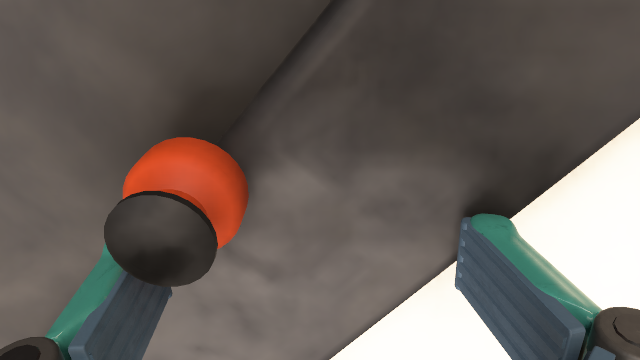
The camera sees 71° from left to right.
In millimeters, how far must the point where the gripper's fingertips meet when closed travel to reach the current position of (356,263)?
12

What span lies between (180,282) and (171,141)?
0.037 metres

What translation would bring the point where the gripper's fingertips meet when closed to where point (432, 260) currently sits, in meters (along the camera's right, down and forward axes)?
(0.034, 0.002, 0.000)

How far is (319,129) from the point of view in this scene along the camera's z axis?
0.117 meters

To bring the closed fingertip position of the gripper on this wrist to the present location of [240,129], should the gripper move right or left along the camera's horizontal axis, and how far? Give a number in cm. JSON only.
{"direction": "left", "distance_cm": 2.1}

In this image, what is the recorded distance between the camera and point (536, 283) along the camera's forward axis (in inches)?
3.91

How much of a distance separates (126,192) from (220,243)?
0.027 meters

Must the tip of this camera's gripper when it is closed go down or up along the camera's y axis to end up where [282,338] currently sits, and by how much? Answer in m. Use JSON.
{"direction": "down", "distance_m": 0.032}

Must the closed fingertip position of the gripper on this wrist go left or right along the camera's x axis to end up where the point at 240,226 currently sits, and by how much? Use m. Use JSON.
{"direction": "left", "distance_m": 0.023}

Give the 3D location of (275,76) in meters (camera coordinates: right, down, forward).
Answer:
(-0.011, -0.026, 0.114)

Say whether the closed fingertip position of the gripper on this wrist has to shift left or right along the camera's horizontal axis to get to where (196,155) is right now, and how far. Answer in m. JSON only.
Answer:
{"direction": "left", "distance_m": 0.031}

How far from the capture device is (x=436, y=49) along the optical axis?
0.106 metres

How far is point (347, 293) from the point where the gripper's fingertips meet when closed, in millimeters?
18

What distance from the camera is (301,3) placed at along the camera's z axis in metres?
0.116

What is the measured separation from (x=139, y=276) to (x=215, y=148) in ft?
0.121

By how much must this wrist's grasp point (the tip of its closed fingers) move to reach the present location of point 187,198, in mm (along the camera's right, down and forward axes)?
(-32, -18, -27)

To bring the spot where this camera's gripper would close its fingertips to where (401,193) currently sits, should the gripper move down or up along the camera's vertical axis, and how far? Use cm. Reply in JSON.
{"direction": "up", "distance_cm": 1.8}

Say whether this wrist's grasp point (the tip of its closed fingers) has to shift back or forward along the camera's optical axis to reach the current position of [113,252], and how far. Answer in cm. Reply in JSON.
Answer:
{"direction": "back", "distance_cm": 3.1}

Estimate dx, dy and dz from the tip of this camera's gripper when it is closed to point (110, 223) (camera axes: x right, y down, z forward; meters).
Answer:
(-0.047, -0.012, -0.034)

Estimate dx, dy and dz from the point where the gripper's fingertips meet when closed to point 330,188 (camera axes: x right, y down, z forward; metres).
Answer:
(0.003, -0.020, -0.010)
